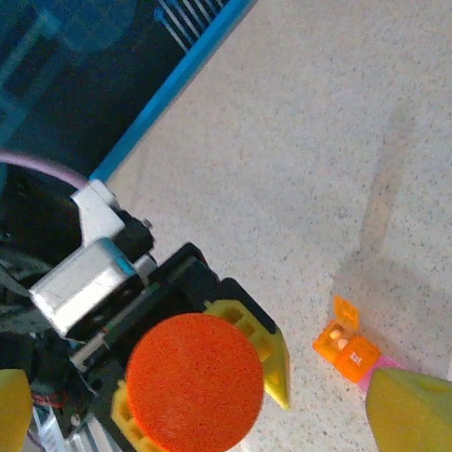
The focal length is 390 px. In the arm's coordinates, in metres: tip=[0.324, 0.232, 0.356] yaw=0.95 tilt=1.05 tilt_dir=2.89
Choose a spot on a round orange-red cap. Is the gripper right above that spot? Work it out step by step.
Round orange-red cap: at (194, 371)
Going straight down, the gripper lands at: (398, 431)
Offset right in the picture ≈ -0.025 m
Offset up in the picture ≈ 0.012 m
Picture right, in the arm's axes = (cos(yaw), sin(yaw)) = (cos(0.95), sin(0.95)) = (0.582, 0.813)
Picture up, in the arm's axes = (-sin(yaw), cos(yaw)) = (-0.813, 0.582)
Move = offset right × picture right + offset up × picture up = -0.025 × (0.582, 0.813) + 0.012 × (-0.813, 0.582) = (-0.024, -0.013) m
Target = tip + move = (0.324, 0.232) + (-0.024, -0.013) = (0.300, 0.219) m
Distance to move = √((-0.024)² + (-0.013)²) = 0.027 m
Lined up (within 0.02 m)? 0.027 ≥ 0.02, so no
